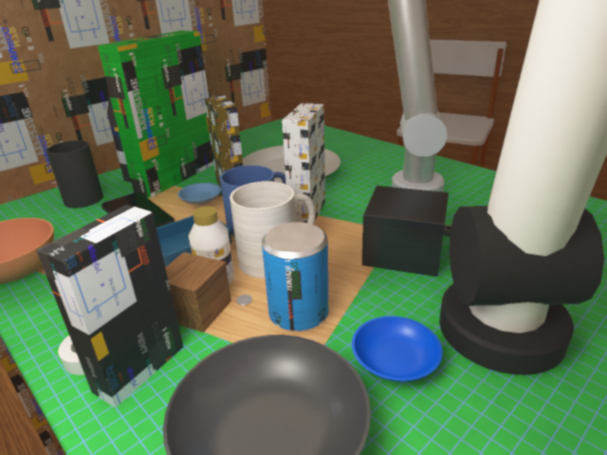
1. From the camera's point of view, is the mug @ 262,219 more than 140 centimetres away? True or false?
False
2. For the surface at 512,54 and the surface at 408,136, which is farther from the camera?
The surface at 512,54
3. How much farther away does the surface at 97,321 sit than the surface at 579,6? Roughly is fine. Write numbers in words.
Eleven centimetres
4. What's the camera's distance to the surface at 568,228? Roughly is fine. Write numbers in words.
Forty-one centimetres
